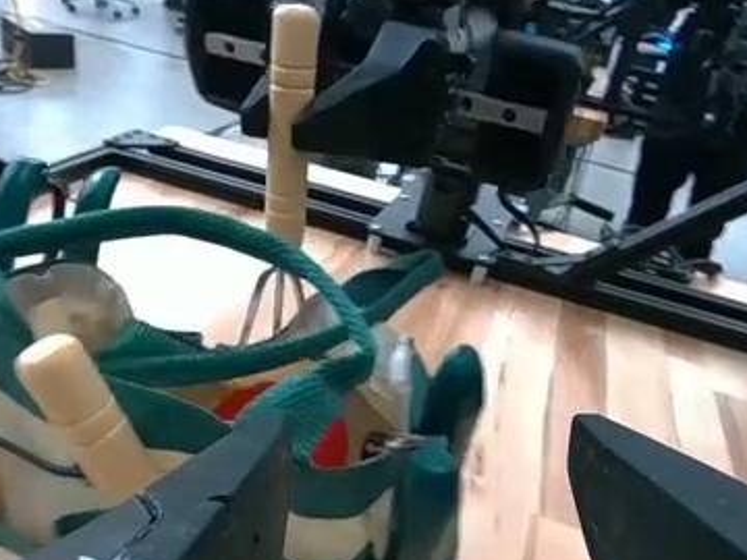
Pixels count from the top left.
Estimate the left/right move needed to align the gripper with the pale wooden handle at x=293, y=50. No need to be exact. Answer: 4 centimeters left
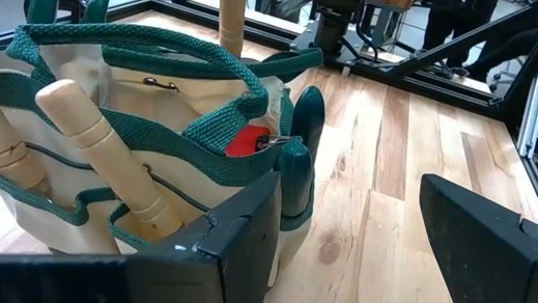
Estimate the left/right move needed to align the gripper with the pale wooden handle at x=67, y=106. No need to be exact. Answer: 10 centimeters left
